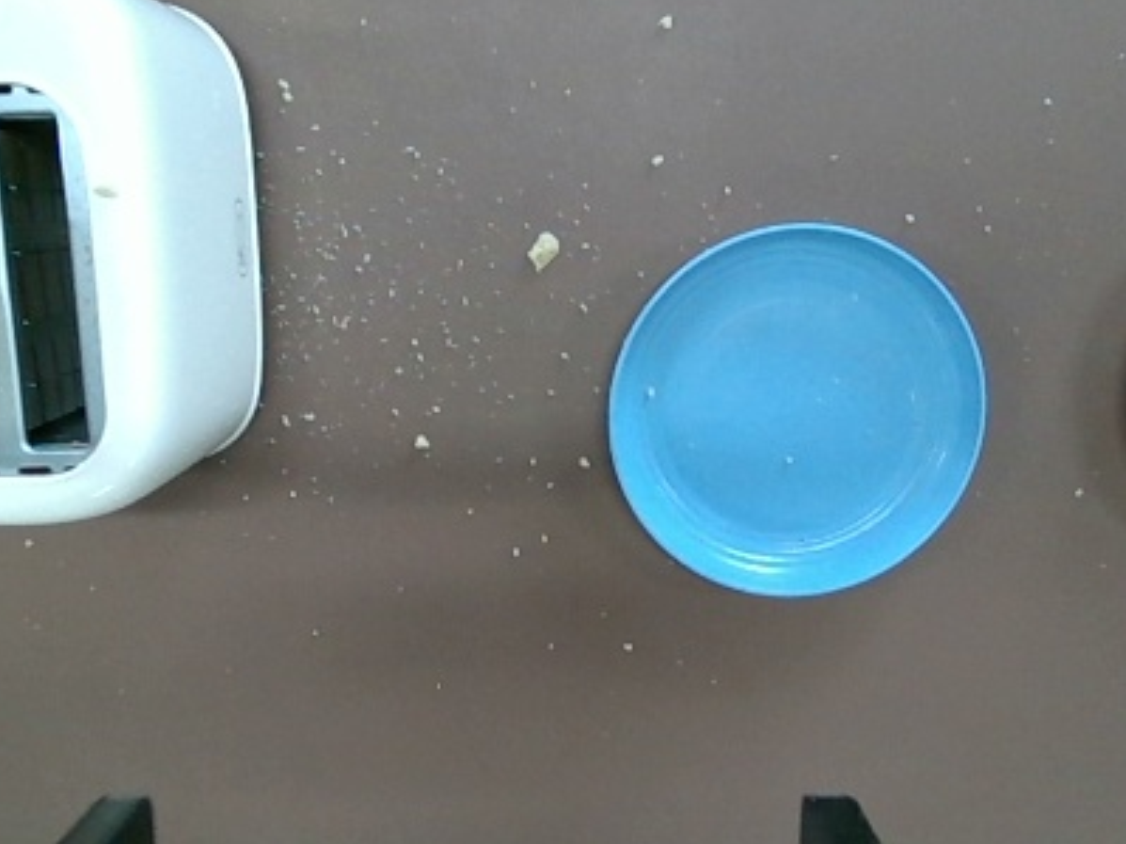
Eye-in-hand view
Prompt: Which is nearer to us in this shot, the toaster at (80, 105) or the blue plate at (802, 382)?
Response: the toaster

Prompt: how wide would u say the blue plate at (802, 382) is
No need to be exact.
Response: about 20 cm

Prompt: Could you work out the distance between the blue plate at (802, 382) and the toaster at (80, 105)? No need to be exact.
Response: about 37 cm

